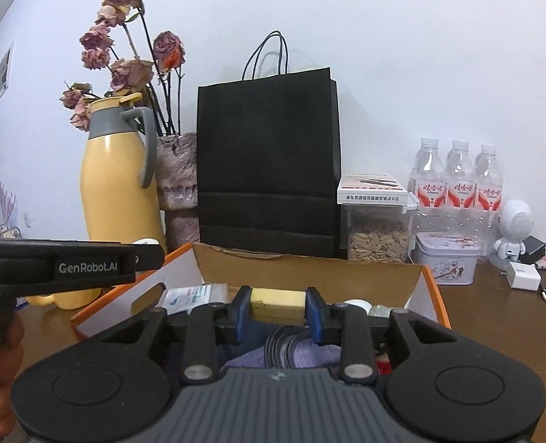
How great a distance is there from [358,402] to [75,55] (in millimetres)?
1153

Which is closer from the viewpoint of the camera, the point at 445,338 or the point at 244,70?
the point at 445,338

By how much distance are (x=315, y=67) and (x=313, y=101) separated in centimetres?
14.7

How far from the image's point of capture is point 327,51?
1.455 feet

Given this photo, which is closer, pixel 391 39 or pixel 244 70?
pixel 391 39

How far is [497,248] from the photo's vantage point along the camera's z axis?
1.298ft

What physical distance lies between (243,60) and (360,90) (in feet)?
0.81

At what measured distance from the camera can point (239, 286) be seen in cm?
38.4

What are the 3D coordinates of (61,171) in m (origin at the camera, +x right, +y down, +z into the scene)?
(-0.814, -0.196, 0.810)

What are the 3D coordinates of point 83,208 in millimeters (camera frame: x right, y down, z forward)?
(-318, -23, 379)

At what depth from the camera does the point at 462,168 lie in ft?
1.28

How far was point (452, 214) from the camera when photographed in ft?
1.33

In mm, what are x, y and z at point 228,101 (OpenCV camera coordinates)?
(-77, -205, 434)

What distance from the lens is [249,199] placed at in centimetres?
46.1

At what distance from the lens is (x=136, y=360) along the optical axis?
0.182ft

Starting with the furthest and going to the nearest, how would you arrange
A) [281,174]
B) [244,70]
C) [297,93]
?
1. [244,70]
2. [281,174]
3. [297,93]

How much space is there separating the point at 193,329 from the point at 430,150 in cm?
47.1

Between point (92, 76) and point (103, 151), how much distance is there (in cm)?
56.7

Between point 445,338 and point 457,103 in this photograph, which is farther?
point 457,103

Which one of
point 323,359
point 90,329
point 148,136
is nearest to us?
point 323,359

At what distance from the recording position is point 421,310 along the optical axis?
0.810 feet

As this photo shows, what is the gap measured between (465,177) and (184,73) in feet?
2.04

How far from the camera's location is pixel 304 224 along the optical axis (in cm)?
43.4
